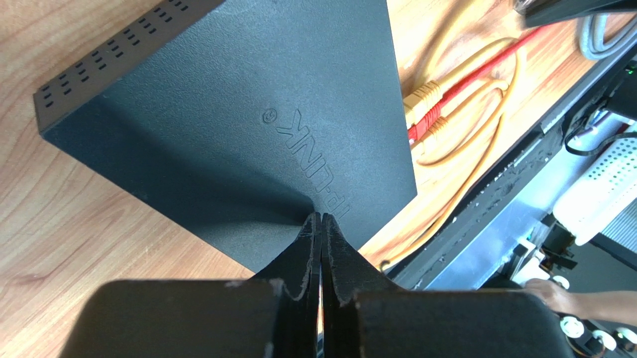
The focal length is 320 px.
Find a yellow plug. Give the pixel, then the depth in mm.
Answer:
(423, 93), 169 mm

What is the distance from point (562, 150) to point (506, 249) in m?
0.309

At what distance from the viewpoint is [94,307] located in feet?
0.103

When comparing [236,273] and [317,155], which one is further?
[236,273]

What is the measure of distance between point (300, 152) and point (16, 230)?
95 millimetres

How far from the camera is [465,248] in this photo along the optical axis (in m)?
0.465

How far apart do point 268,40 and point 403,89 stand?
0.109 meters

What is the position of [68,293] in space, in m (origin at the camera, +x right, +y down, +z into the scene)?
(-0.099, 0.044, 0.125)

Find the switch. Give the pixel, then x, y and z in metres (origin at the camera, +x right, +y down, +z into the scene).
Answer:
(246,112), at (-0.023, -0.021, 0.099)

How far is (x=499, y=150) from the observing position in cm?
33.7

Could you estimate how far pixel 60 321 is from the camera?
0.427 ft

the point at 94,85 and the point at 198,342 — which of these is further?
the point at 94,85

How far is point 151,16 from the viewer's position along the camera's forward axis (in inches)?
3.40

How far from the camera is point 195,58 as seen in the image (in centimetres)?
8.1

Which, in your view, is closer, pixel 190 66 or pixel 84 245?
pixel 190 66

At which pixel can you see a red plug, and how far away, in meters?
(428, 118), 0.182 meters

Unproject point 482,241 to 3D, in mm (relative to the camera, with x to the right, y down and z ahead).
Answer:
(254, 95, 512)

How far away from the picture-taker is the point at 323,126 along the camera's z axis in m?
0.121

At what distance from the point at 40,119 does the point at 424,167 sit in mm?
226

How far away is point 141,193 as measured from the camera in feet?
0.302
